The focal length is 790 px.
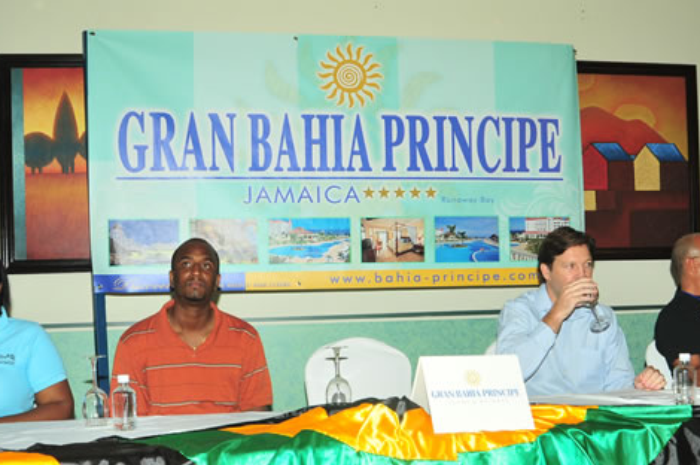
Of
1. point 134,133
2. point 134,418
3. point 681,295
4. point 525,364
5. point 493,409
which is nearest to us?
point 493,409

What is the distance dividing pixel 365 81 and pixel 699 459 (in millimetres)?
2869

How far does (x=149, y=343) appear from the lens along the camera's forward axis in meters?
3.09

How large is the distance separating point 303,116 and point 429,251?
984 millimetres

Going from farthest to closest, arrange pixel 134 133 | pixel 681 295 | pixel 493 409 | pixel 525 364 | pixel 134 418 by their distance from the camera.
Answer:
pixel 134 133 > pixel 681 295 > pixel 525 364 > pixel 134 418 > pixel 493 409

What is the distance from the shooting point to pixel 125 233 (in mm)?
4038

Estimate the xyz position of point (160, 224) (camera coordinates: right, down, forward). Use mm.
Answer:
(-969, -38, 4074)

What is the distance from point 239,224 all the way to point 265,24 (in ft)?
3.58

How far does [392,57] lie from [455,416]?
282cm

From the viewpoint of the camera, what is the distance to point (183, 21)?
4.29 m

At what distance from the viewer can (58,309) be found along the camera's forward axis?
412cm

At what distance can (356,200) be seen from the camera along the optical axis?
4.26 meters

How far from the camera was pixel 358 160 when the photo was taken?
14.0 feet

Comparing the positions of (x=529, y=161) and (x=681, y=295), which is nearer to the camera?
(x=681, y=295)

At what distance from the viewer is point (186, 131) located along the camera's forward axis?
4.12m

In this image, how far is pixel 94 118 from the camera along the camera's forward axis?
4028 millimetres

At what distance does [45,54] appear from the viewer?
13.7 ft

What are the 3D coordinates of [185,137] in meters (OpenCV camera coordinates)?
(-0.84, -0.48, 4.12)

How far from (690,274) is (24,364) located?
2678 millimetres

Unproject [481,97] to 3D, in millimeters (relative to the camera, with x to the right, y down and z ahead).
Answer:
(714, -725, 4343)

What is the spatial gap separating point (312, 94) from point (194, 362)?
176 centimetres

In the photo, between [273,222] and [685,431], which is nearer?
[685,431]
